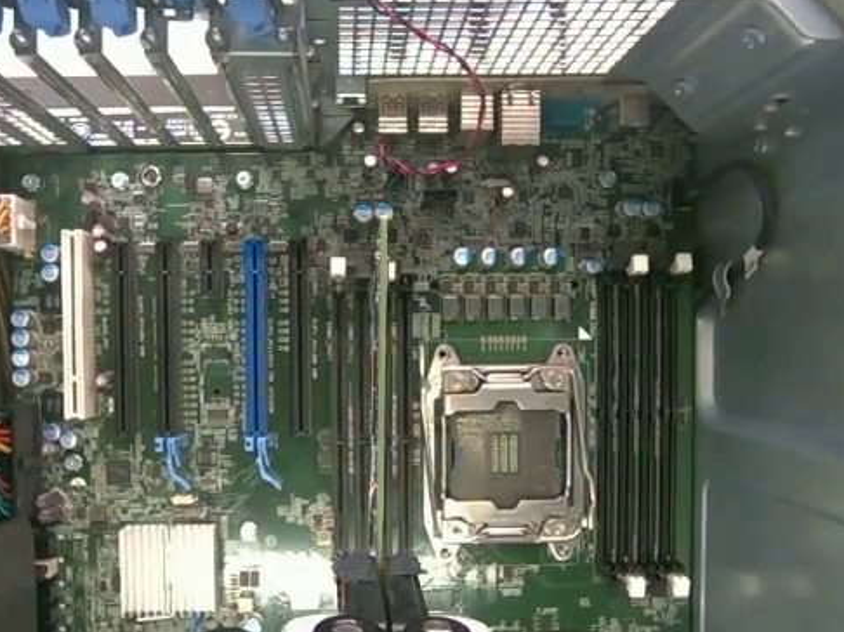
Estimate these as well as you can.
If a robot that mixes up left and right were told to grab the one on the left in this view, which of the CPU socket or the heatsink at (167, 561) would it grab?
the CPU socket
Would a robot that believes the heatsink is further left than the CPU socket in this view be mistaken?
no
